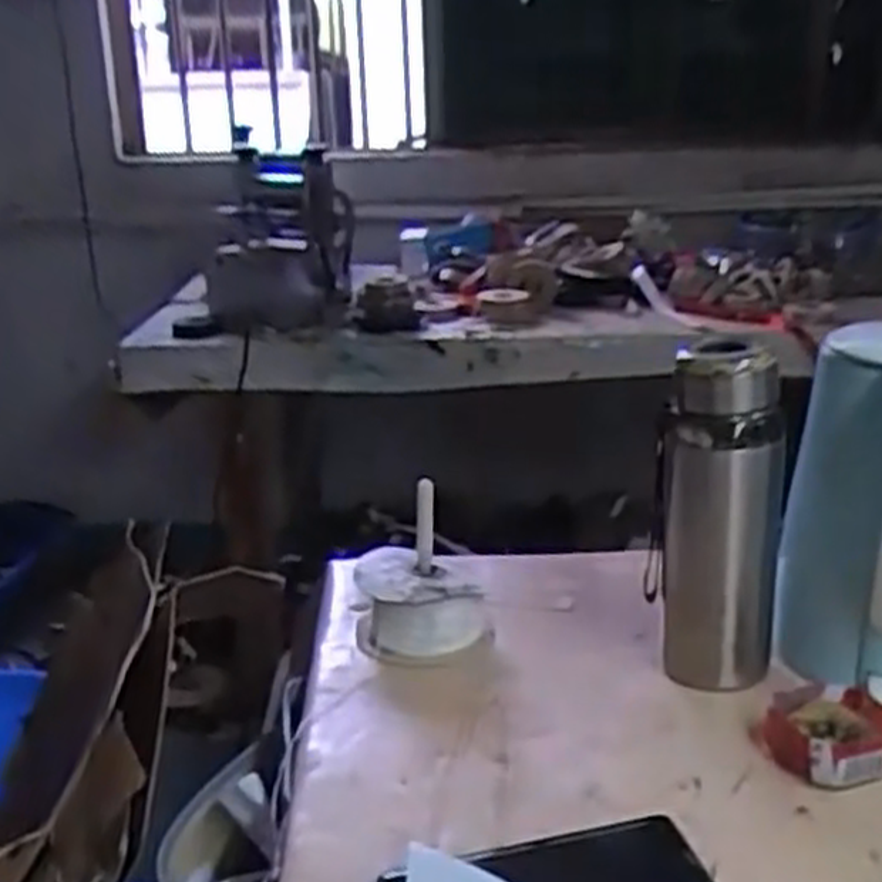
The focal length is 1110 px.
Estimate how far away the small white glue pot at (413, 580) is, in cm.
81.3
